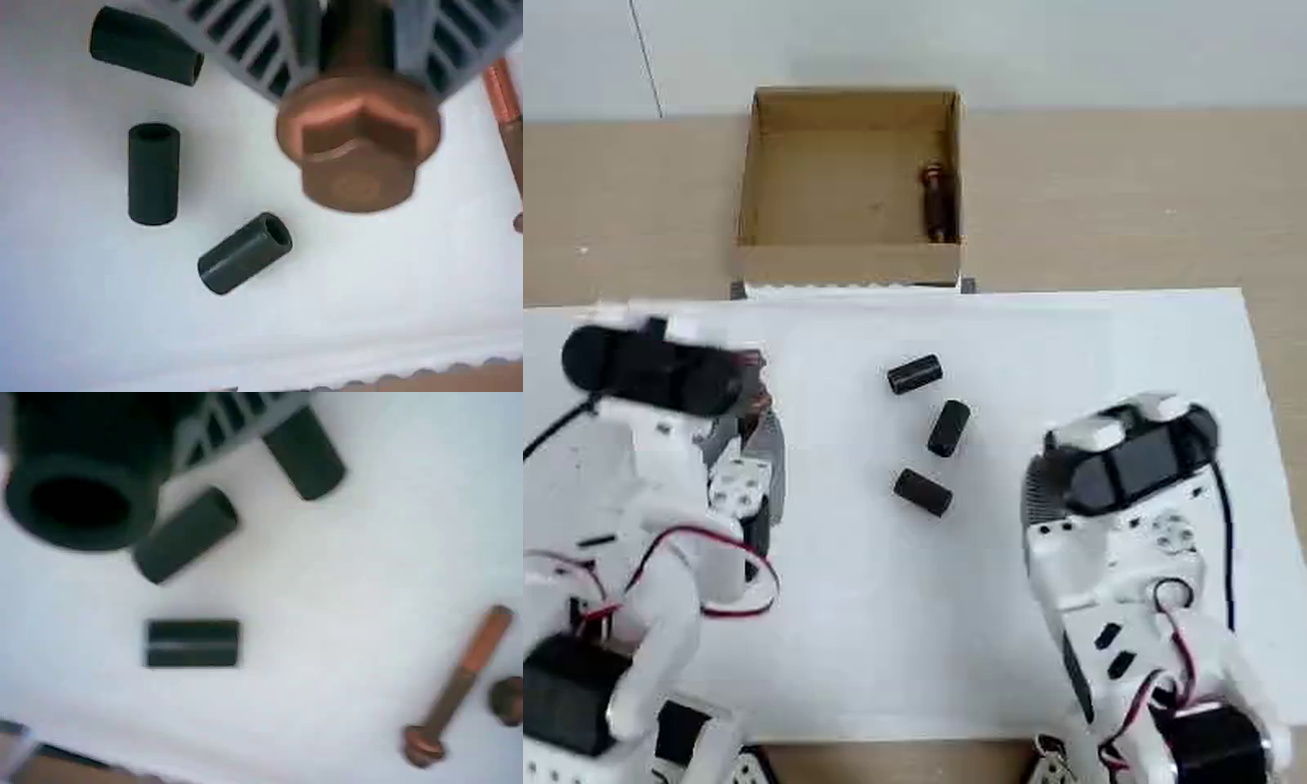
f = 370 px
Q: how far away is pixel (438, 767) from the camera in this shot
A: 216 mm
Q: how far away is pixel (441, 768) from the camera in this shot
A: 216 mm
